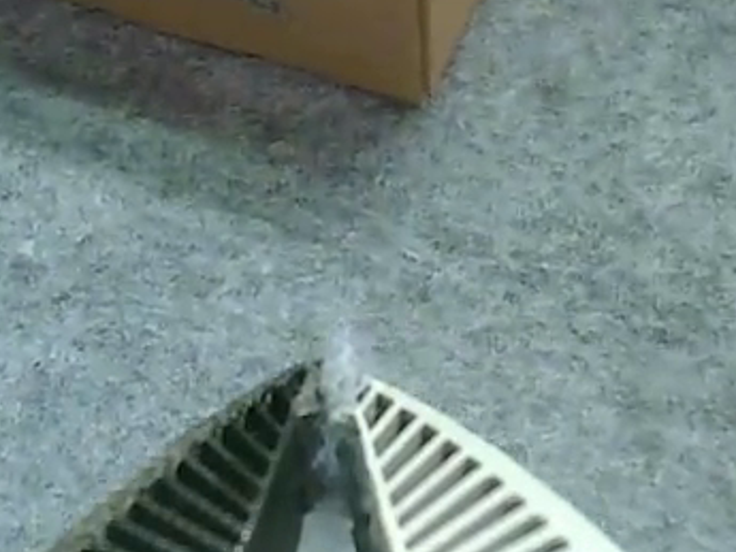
pixel (x=530, y=229) z distance from camera (centimetres):
21.8
camera-to-pixel (x=557, y=374) distance (centimetres):
20.2
real distance pixel (x=519, y=5) to pixel (x=20, y=521) (centimetres):
16.9
pixel (x=519, y=5) observed depth (centimetres):
24.7
